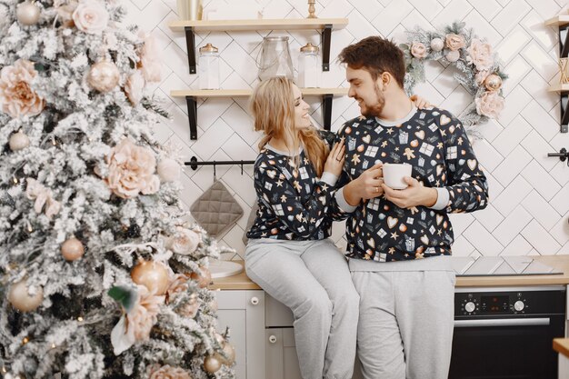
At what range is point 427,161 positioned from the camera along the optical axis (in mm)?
2115

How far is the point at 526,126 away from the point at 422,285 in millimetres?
1104

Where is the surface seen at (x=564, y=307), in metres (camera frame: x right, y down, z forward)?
(1.06, 0.45, 2.31)

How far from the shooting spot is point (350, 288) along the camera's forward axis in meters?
2.11

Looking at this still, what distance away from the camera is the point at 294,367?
2.34 metres

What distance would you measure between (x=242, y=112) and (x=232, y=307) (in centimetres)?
89

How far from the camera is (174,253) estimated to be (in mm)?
1604

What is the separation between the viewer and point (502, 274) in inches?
91.7

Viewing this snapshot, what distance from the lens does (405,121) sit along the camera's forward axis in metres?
2.16

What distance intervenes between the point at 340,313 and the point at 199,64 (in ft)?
3.98

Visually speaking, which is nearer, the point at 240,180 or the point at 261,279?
the point at 261,279

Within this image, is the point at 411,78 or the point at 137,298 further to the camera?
the point at 411,78

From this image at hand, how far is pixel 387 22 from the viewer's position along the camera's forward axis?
2.70 m

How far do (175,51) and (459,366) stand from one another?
1.76m

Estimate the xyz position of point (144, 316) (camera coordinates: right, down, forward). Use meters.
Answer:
(-0.31, 0.29, 1.37)

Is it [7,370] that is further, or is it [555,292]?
[555,292]

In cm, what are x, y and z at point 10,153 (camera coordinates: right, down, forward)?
(-64, -9, 143)

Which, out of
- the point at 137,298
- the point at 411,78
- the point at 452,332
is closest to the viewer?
the point at 137,298

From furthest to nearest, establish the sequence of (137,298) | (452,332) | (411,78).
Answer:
(411,78) > (452,332) > (137,298)

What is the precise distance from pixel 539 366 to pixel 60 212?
6.10 ft

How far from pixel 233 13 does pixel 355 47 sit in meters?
0.65

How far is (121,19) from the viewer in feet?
5.11

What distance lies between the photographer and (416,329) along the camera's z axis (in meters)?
2.06
